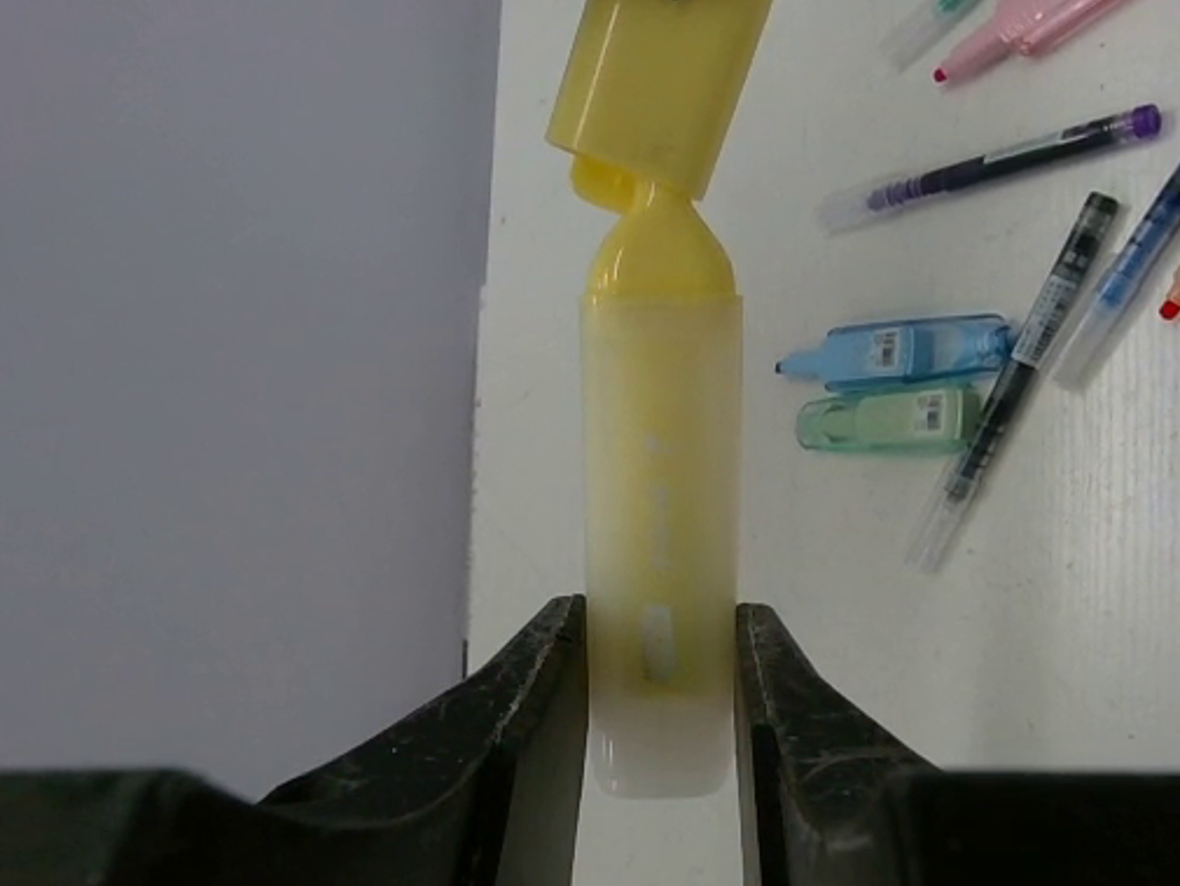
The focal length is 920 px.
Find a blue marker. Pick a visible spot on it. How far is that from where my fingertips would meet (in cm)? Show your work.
Where the fingertips would meet: at (664, 626), depth: about 14.9 cm
Blue marker: at (898, 351), depth: about 34.8 cm
Forward = object depth - fingertip depth = 34.8 - 14.9 = 19.9 cm
Right of the fingertips: about 8.1 cm
Down from the fingertips: about -8.1 cm
Total distance = sqrt(forward^2 + right^2 + down^2) = sqrt(19.9^2 + 8.1^2 + (-8.1)^2) = 23.0 cm
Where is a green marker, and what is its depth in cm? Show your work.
Location: (910, 421)
Opposite edges: (889, 393), (889, 452)
Span in pixels = 452 - 393 = 59 px
True span: about 2.2 cm
Distance = focal length * true span / span in pixels = 920 * 2.2 / 59 = 34.3 cm
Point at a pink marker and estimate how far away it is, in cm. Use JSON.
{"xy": [1019, 29], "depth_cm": 31.4}
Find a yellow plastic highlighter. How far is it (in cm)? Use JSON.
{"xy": [655, 75], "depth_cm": 12.3}
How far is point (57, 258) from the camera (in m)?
0.528
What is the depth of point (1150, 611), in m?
0.283
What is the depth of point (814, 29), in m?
0.407
